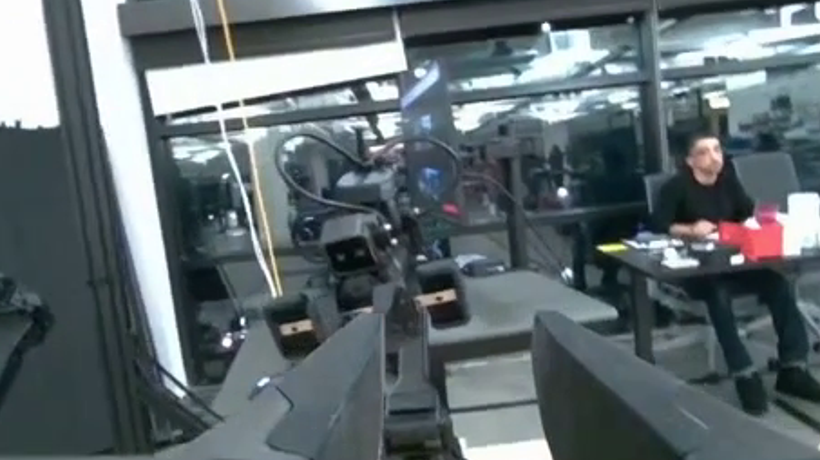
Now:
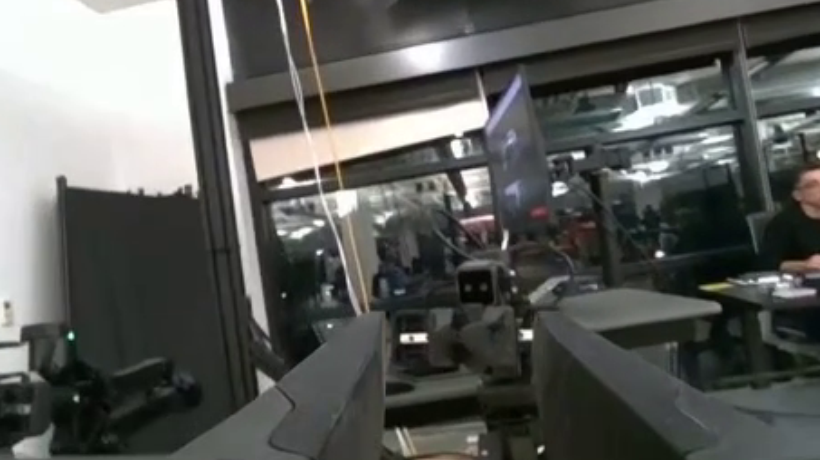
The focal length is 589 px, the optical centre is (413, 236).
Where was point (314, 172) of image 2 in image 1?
[216, 110]
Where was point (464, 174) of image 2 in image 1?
[379, 116]
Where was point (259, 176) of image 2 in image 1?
[156, 110]
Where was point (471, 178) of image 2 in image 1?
[386, 118]
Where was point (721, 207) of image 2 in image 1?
[622, 162]
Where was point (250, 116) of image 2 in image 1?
[145, 43]
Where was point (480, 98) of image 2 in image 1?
[396, 41]
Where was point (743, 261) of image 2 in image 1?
[637, 216]
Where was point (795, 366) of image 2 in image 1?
[675, 319]
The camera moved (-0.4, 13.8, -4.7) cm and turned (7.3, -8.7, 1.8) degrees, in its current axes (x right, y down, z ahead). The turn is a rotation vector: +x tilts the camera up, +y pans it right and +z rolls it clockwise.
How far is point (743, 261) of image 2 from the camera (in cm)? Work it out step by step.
Same point in image 1: (637, 216)
Lens distortion: small
Corrected for the turn = (637, 216) rotated by (-7.3, 8.7, -1.8) degrees = (748, 284)
Parallax in y = 284 - 261 = 23 px
Pixels from centre = 284 - 236 = 48 px
Depth = (focal length × move down - pixels from centre × move ahead) / parallax = (589 × 13.8 - 48 × (-4.7)) / 23 = (8128.2 - (-225.6)) / 23 = 8353.8 / 23 = 363.2 cm
